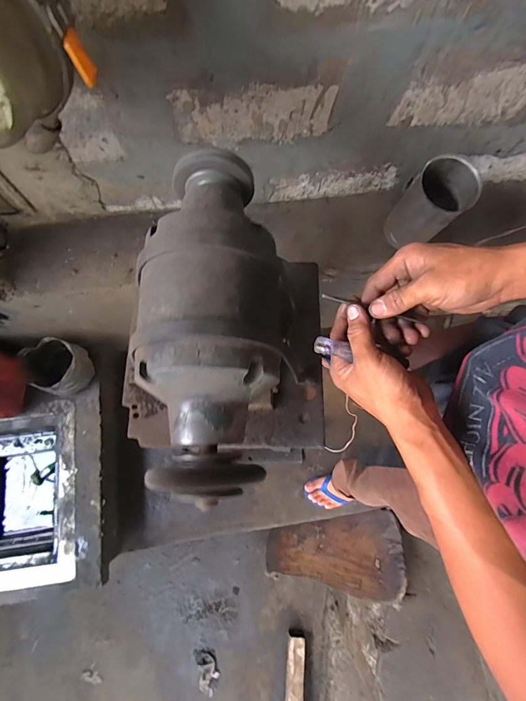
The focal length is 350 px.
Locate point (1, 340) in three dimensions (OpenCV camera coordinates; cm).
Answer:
(-81.0, -3.2, 108.9)

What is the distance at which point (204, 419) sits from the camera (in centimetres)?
34.4

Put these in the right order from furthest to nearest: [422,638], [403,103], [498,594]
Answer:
[422,638], [403,103], [498,594]

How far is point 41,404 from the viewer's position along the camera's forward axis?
116.3 centimetres

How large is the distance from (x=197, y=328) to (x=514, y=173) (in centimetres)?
104.1

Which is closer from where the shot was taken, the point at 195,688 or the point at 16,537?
the point at 16,537

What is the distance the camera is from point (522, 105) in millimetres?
718

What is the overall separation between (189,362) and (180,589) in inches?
79.84

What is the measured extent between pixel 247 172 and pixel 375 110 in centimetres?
42.3

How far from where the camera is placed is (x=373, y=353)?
337mm

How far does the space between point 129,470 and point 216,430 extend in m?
0.99

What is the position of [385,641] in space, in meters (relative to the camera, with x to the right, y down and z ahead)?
(0.405, 0.966, 1.166)

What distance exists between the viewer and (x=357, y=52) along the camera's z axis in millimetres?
579

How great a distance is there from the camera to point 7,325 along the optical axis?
992 millimetres

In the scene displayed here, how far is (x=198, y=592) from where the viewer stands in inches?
73.97

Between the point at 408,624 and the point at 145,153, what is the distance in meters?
1.53

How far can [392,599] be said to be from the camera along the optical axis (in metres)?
1.12

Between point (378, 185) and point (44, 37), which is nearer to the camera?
point (44, 37)

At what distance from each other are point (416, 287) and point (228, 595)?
2084 mm

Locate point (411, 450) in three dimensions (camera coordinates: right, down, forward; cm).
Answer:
(13.8, 9.3, 32.6)

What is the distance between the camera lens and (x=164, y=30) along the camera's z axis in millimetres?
511

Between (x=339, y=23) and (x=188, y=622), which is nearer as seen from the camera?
(x=339, y=23)

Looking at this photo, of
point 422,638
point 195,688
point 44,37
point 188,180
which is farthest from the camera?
point 195,688
